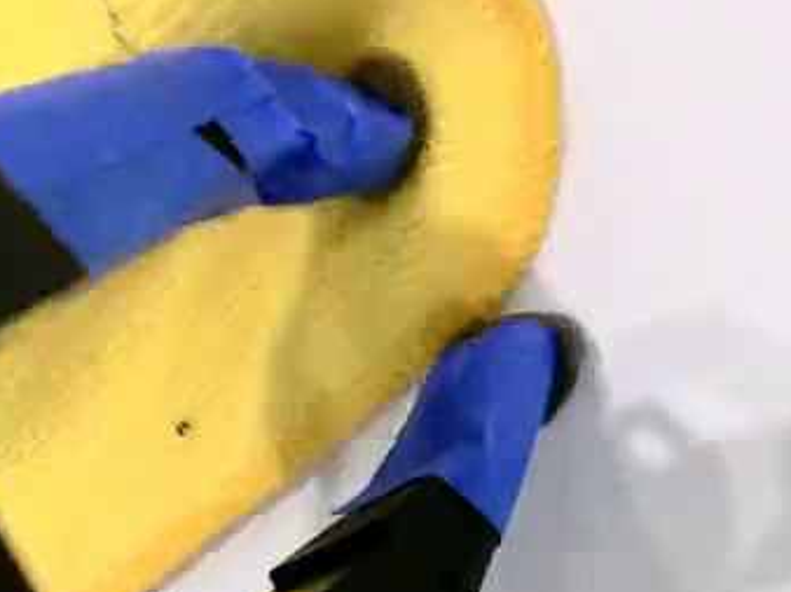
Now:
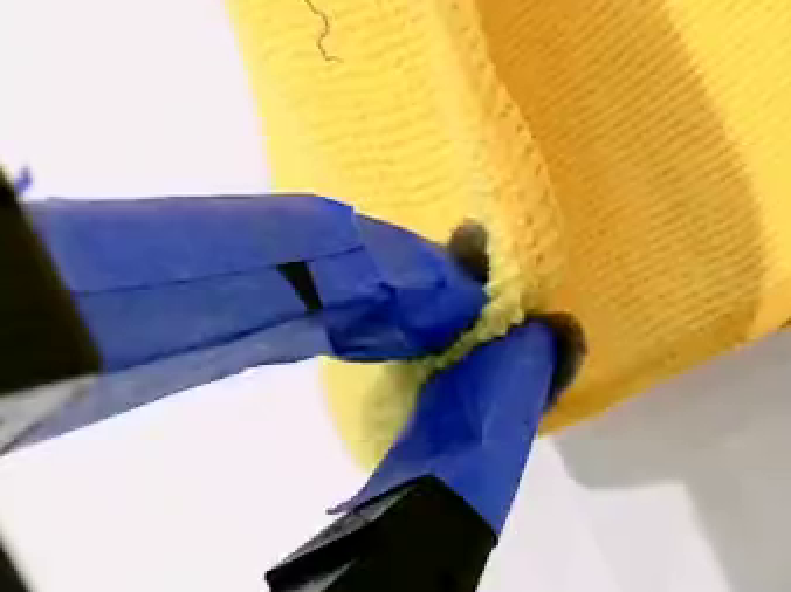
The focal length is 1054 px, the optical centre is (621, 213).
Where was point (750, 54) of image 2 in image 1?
out of view
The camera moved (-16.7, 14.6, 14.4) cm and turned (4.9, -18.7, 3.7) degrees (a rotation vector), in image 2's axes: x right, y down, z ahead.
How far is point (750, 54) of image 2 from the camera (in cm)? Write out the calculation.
In image 1: out of view, so can't triangulate
Depth by eye ≈ 15.3 cm
